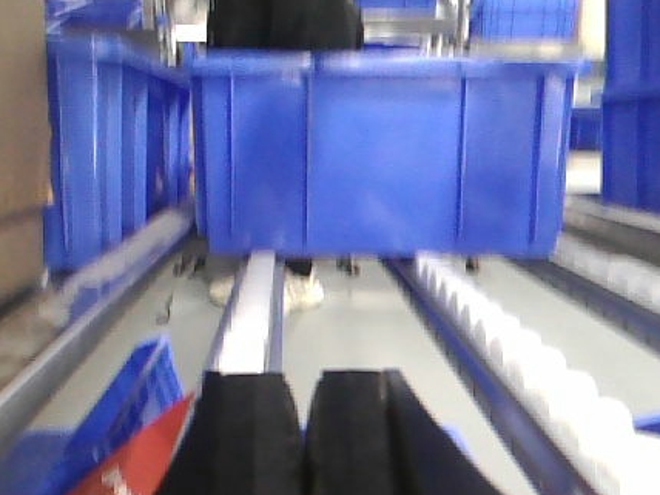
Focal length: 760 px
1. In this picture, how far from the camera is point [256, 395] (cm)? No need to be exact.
It's about 10 cm away.
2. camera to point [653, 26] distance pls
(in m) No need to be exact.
The depth is 0.88 m.
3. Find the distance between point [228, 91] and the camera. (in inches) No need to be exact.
I'd estimate 26 in.
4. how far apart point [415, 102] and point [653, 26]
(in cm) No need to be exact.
Close to 39 cm.
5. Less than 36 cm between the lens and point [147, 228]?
no
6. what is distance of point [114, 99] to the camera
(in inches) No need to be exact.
Close to 24 in.
